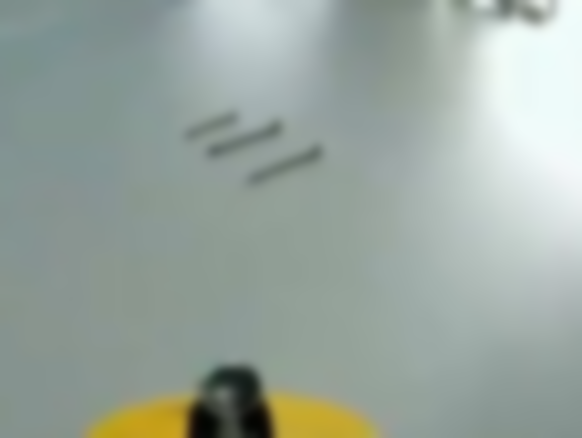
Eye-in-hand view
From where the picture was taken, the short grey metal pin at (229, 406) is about 9.5 cm away.
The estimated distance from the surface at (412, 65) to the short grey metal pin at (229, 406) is 38.4 cm.
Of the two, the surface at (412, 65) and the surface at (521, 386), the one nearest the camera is the surface at (521, 386).
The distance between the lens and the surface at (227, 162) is 25.7 cm.
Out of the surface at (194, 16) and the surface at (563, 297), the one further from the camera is the surface at (194, 16).
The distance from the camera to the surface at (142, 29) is 38.7 cm.
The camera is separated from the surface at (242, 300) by 19.1 cm.
